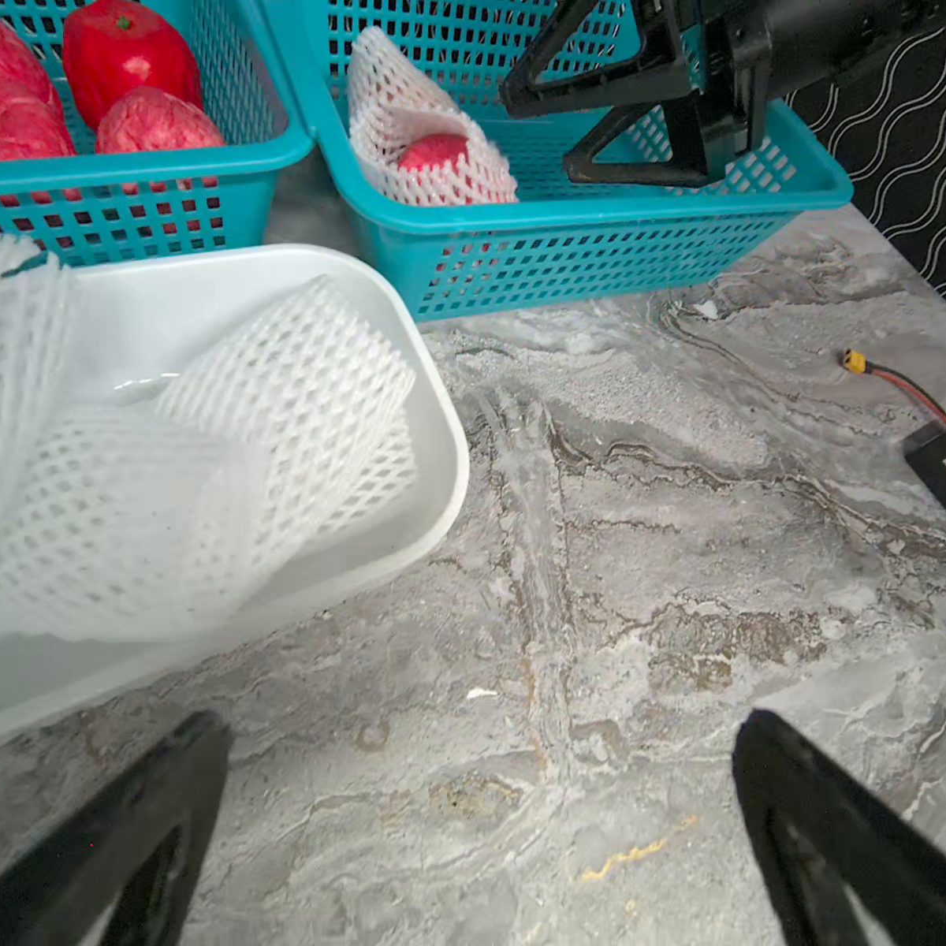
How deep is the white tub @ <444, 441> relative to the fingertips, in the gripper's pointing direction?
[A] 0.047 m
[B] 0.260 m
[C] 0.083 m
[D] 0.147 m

[D] 0.147 m

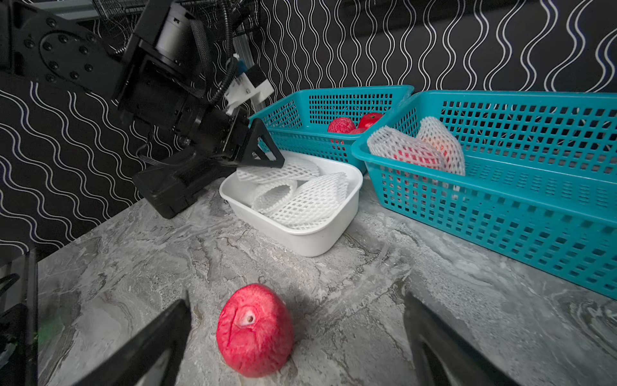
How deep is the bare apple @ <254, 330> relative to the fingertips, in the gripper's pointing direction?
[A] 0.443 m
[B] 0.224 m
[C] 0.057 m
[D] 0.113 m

[C] 0.057 m

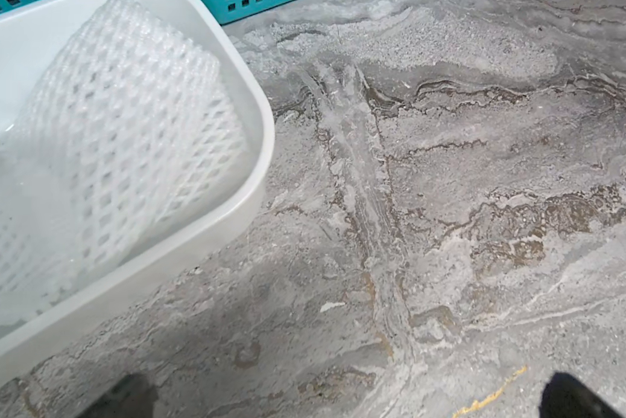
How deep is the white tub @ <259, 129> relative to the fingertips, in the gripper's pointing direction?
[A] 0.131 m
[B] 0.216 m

[A] 0.131 m

